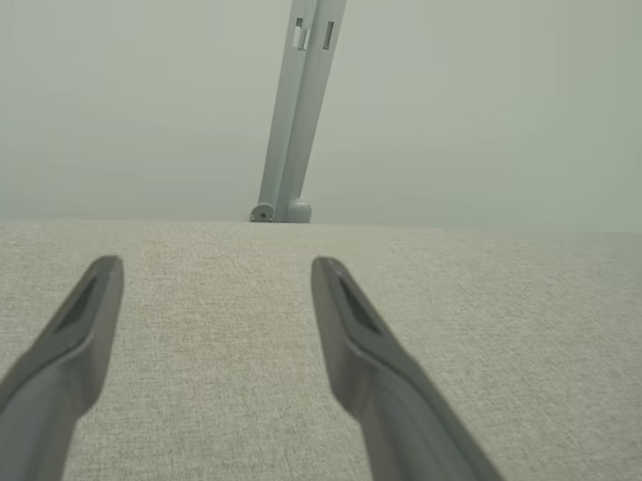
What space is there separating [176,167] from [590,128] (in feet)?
2.002

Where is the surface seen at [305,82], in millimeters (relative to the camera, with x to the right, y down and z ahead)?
(-18, -185, 558)

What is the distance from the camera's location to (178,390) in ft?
0.675

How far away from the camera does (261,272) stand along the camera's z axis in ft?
1.012

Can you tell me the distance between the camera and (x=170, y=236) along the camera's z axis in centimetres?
31.8

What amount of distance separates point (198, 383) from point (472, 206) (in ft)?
2.071

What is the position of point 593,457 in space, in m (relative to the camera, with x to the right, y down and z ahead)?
(0.123, 0.100, 0.244)

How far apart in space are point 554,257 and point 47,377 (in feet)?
1.422

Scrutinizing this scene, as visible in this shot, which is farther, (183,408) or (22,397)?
(183,408)

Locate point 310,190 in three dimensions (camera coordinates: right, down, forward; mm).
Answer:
(-15, -66, 638)

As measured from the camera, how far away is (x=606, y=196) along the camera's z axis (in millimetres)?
864

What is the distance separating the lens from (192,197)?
0.566 meters

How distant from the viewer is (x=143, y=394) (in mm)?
196

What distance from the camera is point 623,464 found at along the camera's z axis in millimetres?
245

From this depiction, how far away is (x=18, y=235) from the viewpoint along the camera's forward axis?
274 mm

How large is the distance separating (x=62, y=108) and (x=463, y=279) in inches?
16.72

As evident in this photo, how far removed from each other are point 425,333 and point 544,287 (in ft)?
0.430

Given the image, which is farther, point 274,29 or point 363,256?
point 274,29

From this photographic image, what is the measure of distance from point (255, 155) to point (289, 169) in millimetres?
47

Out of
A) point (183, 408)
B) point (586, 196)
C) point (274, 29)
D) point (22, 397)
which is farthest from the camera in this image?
point (586, 196)

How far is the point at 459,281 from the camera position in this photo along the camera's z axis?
35.7 cm

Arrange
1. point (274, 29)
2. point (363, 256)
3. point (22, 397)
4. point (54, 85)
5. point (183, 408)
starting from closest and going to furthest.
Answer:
point (22, 397) < point (183, 408) < point (363, 256) < point (54, 85) < point (274, 29)
